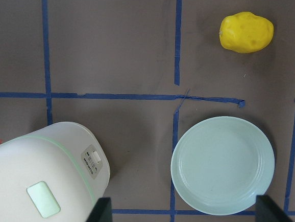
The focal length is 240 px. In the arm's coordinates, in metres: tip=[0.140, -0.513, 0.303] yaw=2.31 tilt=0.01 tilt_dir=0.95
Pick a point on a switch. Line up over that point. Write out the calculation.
Switch: at (96, 156)
Where the gripper would land: (170, 129)
Gap right in the image ≈ -0.125 m
Gap up in the image ≈ -0.032 m
Image right, in the arm's axes = (cos(yaw), sin(yaw)) = (cos(2.31), sin(2.31)) = (-0.674, 0.739)
Image up, in the arm's axes = (-sin(yaw), cos(yaw)) = (-0.739, -0.674)
Move = gap right * image right + gap up * image up = -0.125 * (-0.674, 0.739) + (-0.032) * (-0.739, -0.674) = (0.108, -0.071) m
Goal = tip + move = (0.140, -0.513) + (0.108, -0.071) = (0.248, -0.584) m
Length of the move = sqrt(0.108^2 + (-0.071)^2) = 0.129 m
Already lined up (within 0.02 m)? 0.129 >= 0.02, so no
